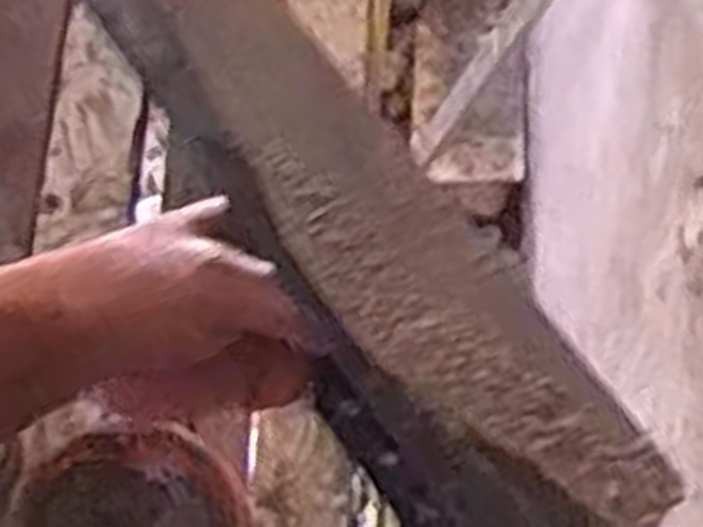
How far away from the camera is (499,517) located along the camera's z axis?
43.7 cm

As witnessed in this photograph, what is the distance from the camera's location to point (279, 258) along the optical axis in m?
0.420

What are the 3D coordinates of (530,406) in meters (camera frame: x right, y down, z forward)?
(0.061, 0.049, 0.437)

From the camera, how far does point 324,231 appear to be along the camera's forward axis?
423 millimetres

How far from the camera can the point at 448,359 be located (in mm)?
424

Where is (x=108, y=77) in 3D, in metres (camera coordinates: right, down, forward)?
(-0.339, -0.259, 1.778)

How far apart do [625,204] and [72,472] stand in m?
1.061

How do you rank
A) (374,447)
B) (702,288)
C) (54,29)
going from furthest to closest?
1. (54,29)
2. (702,288)
3. (374,447)

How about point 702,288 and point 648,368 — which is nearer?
point 702,288

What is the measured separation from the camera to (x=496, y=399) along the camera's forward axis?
1.403ft

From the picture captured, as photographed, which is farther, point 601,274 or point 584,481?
point 601,274

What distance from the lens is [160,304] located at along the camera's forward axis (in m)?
0.434

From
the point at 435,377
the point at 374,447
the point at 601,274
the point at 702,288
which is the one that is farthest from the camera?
the point at 601,274

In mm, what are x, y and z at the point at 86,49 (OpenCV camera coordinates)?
(-371, -301, 1788)

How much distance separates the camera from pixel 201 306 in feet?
1.412

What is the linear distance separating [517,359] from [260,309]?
0.090 metres

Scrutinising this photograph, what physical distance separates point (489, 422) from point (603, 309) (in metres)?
1.840

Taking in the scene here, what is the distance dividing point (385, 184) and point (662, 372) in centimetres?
137.2

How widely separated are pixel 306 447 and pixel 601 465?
44.70 inches

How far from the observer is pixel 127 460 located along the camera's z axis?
146.6 cm

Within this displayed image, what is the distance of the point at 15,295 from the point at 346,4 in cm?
142.5

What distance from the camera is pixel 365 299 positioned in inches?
16.42

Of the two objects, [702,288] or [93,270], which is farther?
[702,288]
